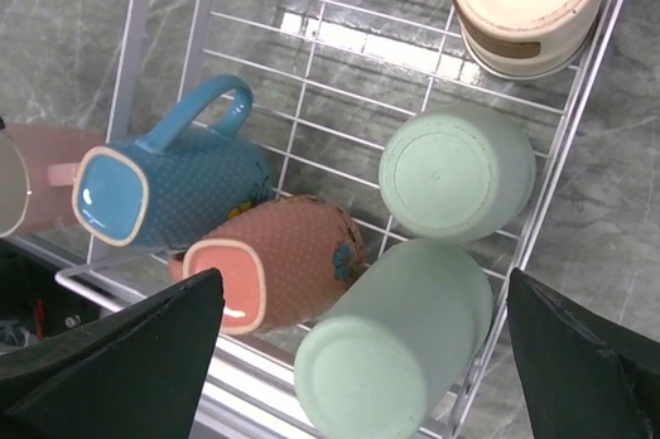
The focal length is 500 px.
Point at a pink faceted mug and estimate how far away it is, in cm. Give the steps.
Pixel: (287, 256)
Endpoints: (240, 214), (309, 318)
Span in the image = sqrt((309 - 240)^2 + (318 - 214)^2) = 125 px
True span ≈ 7.0 cm
Depth = focal length * true span / span in the image = 500 * 7.0 / 125 = 28.0 cm
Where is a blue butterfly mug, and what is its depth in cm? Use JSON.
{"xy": [158, 189], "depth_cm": 26.4}
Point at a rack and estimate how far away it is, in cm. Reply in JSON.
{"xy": [401, 66], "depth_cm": 35.9}
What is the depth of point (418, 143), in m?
0.21
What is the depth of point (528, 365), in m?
0.13
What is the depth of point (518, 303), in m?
0.14
